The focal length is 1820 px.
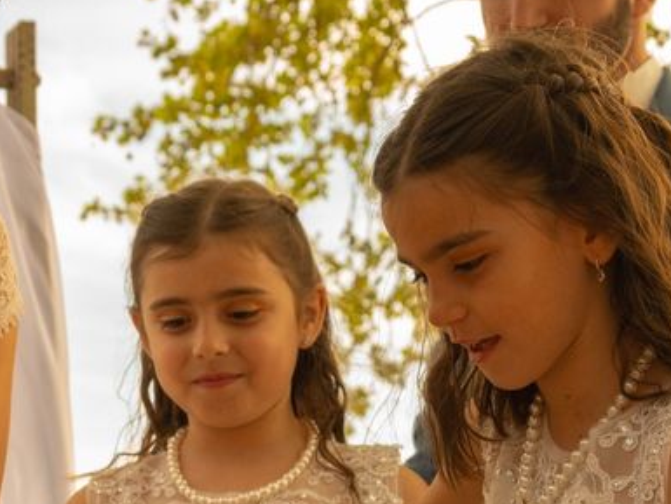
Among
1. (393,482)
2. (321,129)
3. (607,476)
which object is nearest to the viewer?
(607,476)

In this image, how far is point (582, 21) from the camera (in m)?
3.07

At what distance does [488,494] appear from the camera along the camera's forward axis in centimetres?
232

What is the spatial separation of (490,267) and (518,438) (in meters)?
0.30

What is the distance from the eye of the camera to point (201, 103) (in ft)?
16.7

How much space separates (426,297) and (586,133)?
11.2 inches

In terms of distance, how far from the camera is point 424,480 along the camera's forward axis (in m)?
3.11

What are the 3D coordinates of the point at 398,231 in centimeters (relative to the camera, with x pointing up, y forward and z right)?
(3, 219, 8)

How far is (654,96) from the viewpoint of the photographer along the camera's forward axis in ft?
9.91

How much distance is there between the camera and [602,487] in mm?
2150

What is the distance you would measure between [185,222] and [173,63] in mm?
2112

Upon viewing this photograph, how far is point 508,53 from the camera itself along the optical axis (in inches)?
93.0

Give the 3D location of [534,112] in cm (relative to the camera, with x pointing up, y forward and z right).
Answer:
(17, 226, 25)

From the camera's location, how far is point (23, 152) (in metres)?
3.97

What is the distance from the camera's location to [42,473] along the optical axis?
380 cm

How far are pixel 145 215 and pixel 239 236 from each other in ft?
0.75

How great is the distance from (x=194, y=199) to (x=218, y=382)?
1.23 feet

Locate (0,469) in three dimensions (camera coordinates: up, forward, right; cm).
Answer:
(-32, 266, -49)

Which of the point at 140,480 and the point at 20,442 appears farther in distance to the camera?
the point at 20,442

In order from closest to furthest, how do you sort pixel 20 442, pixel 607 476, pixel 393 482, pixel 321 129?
1. pixel 607 476
2. pixel 393 482
3. pixel 20 442
4. pixel 321 129

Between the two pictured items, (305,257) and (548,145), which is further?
(305,257)

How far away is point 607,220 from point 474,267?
0.60 feet

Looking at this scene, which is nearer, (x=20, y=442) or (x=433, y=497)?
(x=433, y=497)
